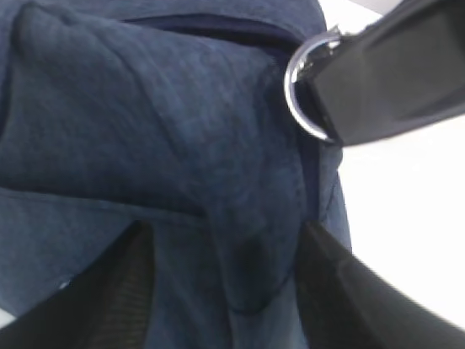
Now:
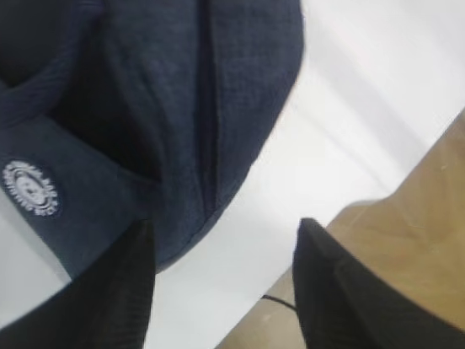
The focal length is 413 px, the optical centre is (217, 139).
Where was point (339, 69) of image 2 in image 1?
[443, 213]
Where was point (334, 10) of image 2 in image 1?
[414, 144]
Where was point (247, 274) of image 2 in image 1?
out of view
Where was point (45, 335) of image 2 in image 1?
on the gripper
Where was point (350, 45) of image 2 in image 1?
[447, 180]
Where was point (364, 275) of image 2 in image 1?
on the gripper
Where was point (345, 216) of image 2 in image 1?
out of view
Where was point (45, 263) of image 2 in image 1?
out of view
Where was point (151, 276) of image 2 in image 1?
on the gripper
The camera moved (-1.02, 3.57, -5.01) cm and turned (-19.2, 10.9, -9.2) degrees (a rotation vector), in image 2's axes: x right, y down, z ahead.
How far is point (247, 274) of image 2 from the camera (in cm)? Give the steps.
Match in image 1: out of view, so can't triangulate
Depth by eye ≈ 31.6 cm
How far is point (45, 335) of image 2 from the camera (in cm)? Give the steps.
Match in image 1: it moves with the camera, so can't triangulate
Depth by eye ≈ 6.6 cm
